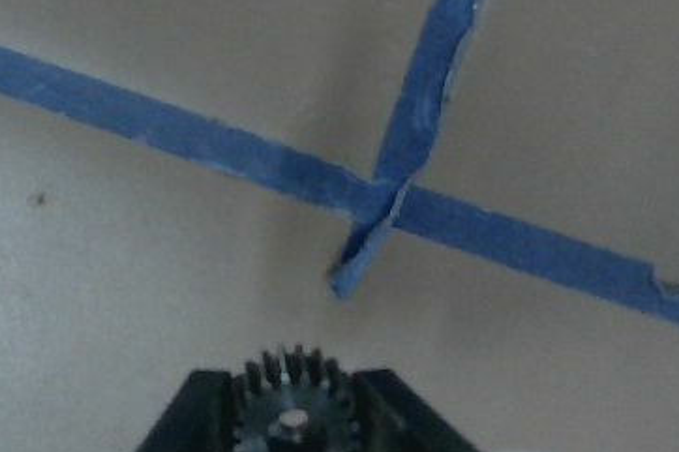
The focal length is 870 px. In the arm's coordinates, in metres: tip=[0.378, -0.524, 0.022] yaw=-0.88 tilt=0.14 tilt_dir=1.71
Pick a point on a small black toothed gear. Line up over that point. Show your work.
Small black toothed gear: at (286, 424)
Going straight down, the gripper lands at: (295, 371)
Offset right in the picture ≈ 0.000 m
Offset up in the picture ≈ 0.005 m (as if seen from straight overhead; perspective puts the point's pixel below the landing spot)
Picture right, in the arm's axes = (cos(yaw), sin(yaw)) = (cos(-0.88), sin(-0.88)) = (0.637, -0.771)
Picture up, in the arm's axes = (-sin(yaw), cos(yaw)) = (0.771, 0.637)
Move = offset right × picture right + offset up × picture up = 0.000 × (0.637, -0.771) + 0.005 × (0.771, 0.637) = (0.004, 0.003) m
New position = tip + move = (0.378, -0.524) + (0.004, 0.003) = (0.382, -0.521) m
Distance to move = √(0.004² + 0.003²) = 0.005 m
Lined up before the move (within 0.02 m)? 0.005 < 0.02, so yes
